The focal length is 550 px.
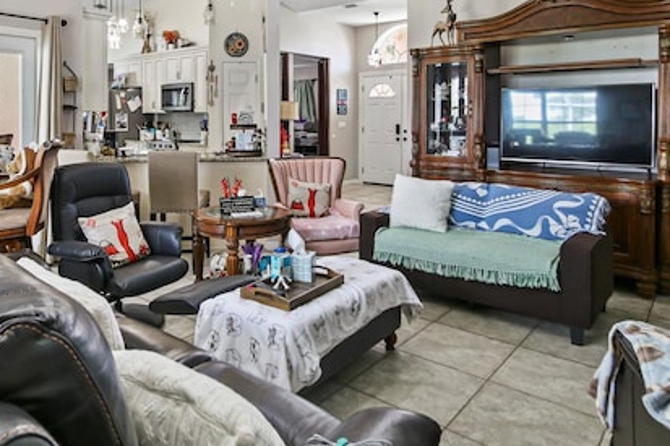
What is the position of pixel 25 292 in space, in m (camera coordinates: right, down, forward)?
(-0.45, 0.10, 0.77)

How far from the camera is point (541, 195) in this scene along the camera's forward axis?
12.5ft

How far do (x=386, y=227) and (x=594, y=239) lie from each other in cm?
130

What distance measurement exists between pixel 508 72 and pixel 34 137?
15.2 feet

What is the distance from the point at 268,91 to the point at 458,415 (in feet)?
13.7

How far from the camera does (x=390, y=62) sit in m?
10.2

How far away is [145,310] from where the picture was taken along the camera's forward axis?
11.4ft

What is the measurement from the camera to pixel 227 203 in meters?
3.75

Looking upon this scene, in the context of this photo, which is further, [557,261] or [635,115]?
[635,115]

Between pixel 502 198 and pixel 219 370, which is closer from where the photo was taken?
pixel 219 370

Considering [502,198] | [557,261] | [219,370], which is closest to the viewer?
[219,370]

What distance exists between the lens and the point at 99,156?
5.07m

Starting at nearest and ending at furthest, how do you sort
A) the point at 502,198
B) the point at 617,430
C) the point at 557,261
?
the point at 617,430
the point at 557,261
the point at 502,198

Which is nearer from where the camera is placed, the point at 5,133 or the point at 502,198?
the point at 502,198

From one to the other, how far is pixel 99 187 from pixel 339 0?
20.5 ft

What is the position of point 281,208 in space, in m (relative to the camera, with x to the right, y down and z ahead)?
(-0.41, -0.11, 4.07)

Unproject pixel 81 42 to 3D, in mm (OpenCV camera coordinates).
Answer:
(-2666, -1895, 5445)

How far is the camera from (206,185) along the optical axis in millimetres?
5411

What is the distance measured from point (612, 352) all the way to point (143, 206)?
445 centimetres

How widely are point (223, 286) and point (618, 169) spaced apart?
3483mm

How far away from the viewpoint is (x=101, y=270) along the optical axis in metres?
2.80

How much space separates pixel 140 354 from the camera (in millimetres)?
1156

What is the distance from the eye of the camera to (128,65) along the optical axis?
29.8 feet
